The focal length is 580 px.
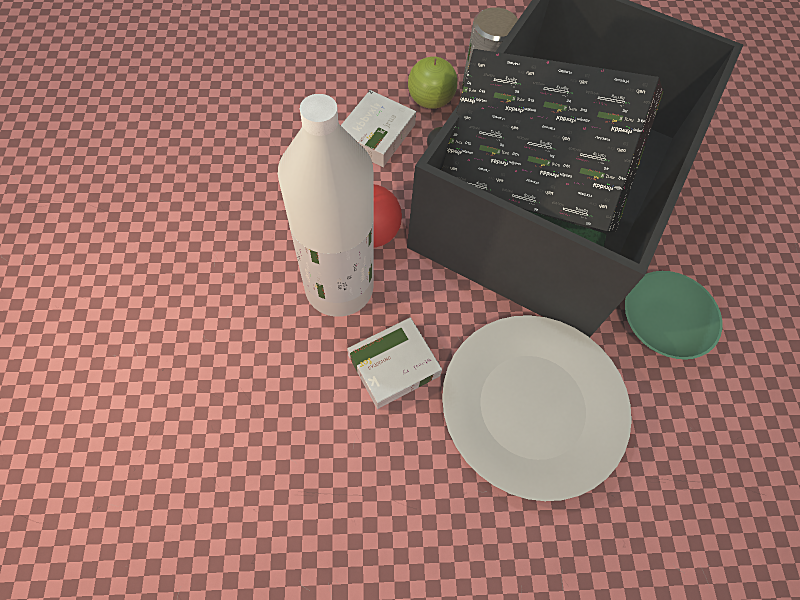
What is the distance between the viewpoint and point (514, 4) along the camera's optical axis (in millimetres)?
995

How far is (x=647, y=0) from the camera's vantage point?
1014mm

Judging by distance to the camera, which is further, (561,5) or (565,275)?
(561,5)

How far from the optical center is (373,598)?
592 mm

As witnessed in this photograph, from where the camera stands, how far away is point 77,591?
0.58 m

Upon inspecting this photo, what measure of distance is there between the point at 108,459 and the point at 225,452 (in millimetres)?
127

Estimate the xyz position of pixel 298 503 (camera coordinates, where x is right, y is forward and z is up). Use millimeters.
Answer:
(-110, 629, -220)

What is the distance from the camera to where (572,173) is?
603mm

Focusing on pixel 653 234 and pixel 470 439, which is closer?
pixel 653 234

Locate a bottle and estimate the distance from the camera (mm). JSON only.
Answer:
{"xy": [329, 209], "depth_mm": 519}

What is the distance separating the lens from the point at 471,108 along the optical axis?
0.65m

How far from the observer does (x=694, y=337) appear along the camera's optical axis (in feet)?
2.38

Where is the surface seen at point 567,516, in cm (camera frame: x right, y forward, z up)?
(18.3, 63.4, -23.6)

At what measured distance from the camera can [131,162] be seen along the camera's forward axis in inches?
32.19

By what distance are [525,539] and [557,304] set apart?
26.8cm

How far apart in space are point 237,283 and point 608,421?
481mm

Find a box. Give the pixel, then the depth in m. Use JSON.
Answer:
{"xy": [394, 362], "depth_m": 0.675}

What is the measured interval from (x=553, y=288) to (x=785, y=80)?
2.040ft

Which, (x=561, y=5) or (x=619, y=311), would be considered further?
(x=561, y=5)
